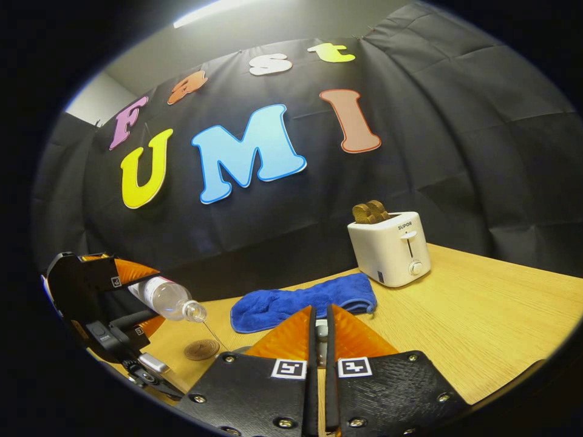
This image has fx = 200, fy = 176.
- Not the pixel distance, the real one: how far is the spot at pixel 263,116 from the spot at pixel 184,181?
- 37.9 centimetres
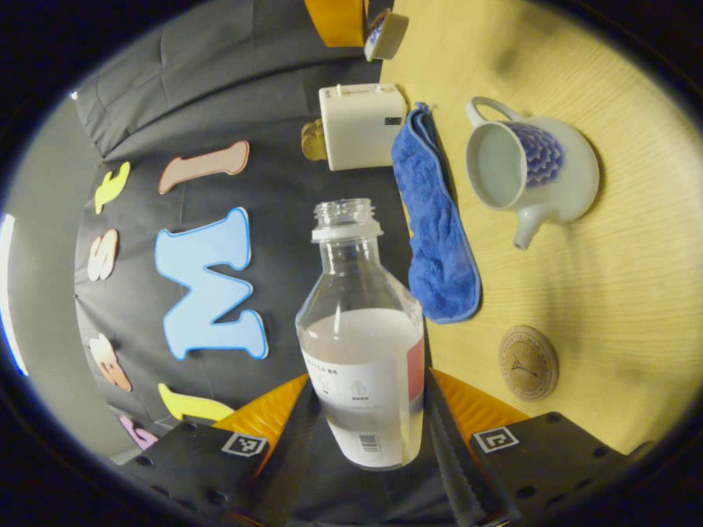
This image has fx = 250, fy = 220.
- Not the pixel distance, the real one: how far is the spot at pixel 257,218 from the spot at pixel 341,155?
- 26.1 centimetres
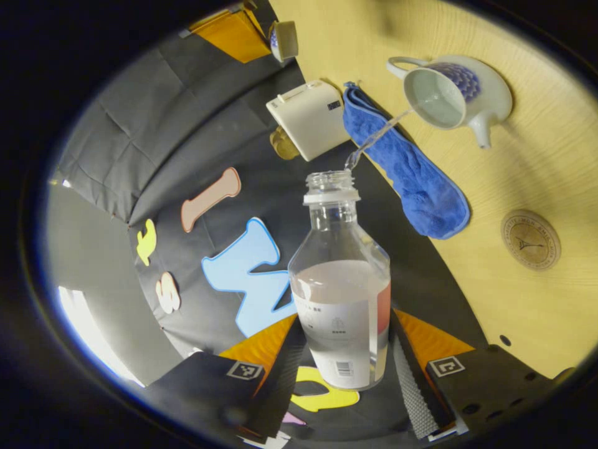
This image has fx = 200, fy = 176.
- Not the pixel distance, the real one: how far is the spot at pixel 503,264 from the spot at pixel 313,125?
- 53.2 centimetres
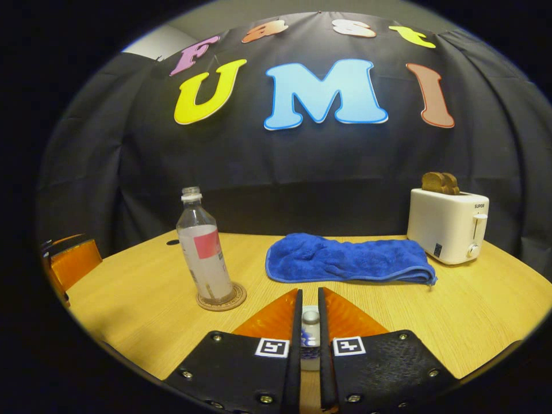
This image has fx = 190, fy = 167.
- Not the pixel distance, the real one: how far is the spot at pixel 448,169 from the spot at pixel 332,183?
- 40.5 centimetres
